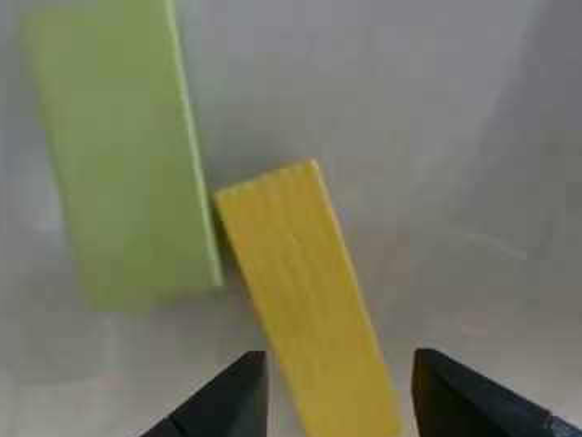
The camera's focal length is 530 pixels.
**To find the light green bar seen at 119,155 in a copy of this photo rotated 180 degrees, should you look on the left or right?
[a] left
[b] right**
b

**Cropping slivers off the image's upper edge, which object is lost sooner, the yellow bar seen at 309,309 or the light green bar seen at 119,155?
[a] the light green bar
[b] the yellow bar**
a

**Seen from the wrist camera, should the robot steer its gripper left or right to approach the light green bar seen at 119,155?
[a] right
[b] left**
b

